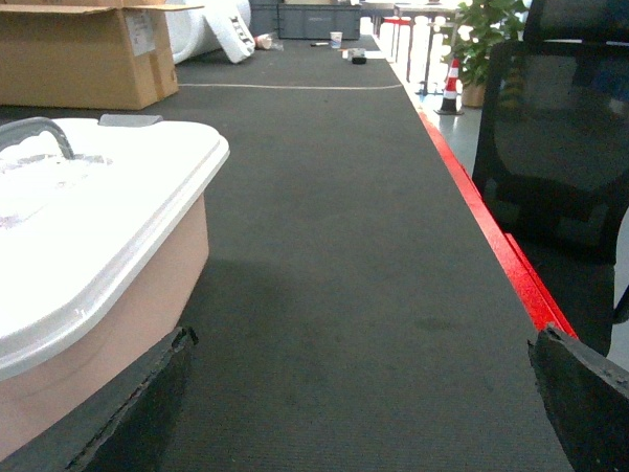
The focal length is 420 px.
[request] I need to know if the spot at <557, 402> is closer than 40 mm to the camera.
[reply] Nope
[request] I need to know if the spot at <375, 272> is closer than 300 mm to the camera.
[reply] Nope
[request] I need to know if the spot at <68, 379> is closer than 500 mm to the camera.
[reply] Yep
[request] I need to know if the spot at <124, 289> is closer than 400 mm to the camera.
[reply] Yep
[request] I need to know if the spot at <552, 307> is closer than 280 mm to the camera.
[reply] Nope
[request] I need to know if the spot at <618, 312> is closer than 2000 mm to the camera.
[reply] Yep
